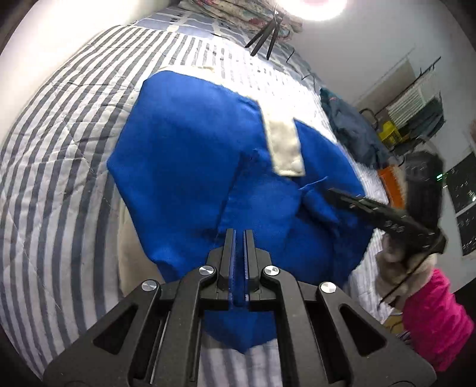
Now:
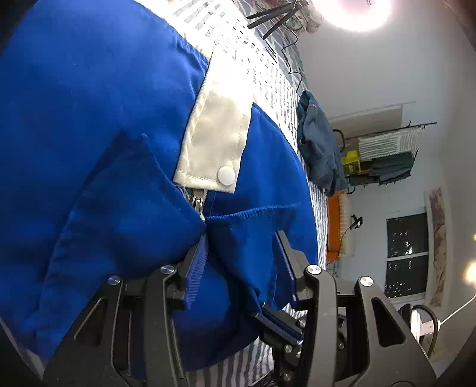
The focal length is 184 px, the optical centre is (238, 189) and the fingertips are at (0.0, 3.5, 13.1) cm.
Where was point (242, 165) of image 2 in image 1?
[304, 158]
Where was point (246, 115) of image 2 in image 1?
[293, 127]
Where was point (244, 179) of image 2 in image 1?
[308, 166]
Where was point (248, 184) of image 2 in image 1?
[311, 168]
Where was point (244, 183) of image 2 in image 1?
[308, 168]
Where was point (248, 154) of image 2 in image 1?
[304, 151]
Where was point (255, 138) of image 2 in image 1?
[303, 140]
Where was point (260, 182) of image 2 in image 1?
[317, 167]
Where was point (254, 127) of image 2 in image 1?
[300, 134]
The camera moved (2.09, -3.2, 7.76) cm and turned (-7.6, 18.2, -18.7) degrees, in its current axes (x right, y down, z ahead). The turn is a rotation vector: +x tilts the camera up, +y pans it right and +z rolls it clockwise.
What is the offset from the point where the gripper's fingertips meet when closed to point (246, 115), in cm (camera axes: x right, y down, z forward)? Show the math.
Match in image 1: (293, 127)
Lens distortion: too large to triangulate
Depth by eye ≈ 14.4 cm
Right of the camera ≈ 0.7 cm
Down from the camera ≈ -6.1 cm
Offset = (right, down, depth) − fingertips = (0.7, -6.1, 14.4) − (0.0, 3.5, 13.1) = (0.7, -9.6, 1.3) cm
Between the fingers? no
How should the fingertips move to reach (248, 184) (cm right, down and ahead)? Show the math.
Match in image 1: (311, 168)
Lens distortion: small
Without the rotation = (311, 168) rotated by (7.6, -18.2, 18.7) degrees = (257, 160)
Disparity in y = 160 − 184 = -24 px
Pixels from centre = 160 − 189 = -29 px
Depth = (focal length × move down − pixels from centre × move ahead) / disparity = (184 × (-3.2) − (-29) × 7.76) / (-24) = (-588.8 − (-225.04)) / (-24) = -363.76 / (-24) = 15.2 cm
Right of the camera = (x − centre x) × depth / focal length = (248 − 238) × 15.2 / 184 = 0.8 cm
Down from the camera = (y − centre y) × depth / focal length = (184 − 189) × 15.2 / 184 = -0.4 cm
Offset = (right, down, depth) − fingertips = (0.8, -0.4, 15.2) − (0.0, 3.5, 13.1) = (0.8, -3.9, 2.1) cm
Between the fingers? no
